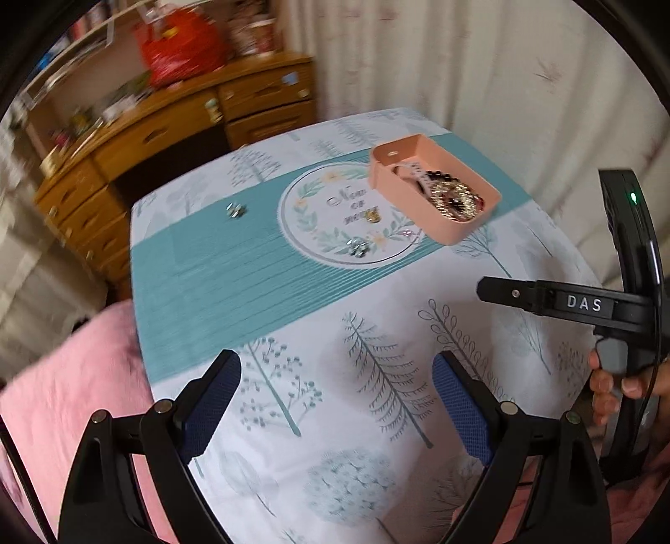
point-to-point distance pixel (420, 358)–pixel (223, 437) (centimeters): 21.4
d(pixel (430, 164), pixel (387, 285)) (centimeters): 25.5
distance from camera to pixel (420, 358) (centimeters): 24.3
